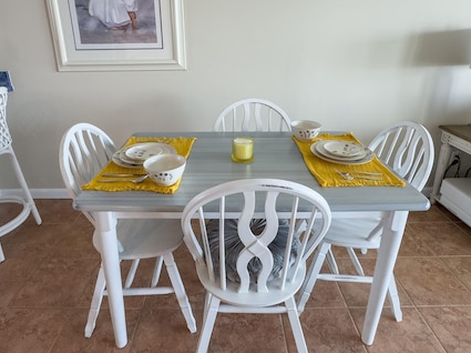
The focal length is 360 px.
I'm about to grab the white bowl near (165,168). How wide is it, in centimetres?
13.9 centimetres
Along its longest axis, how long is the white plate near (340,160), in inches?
9.4 inches
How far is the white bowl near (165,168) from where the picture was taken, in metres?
1.262 metres
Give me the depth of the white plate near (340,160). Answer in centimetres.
137.5 centimetres
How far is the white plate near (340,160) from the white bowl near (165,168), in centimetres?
65.8 centimetres
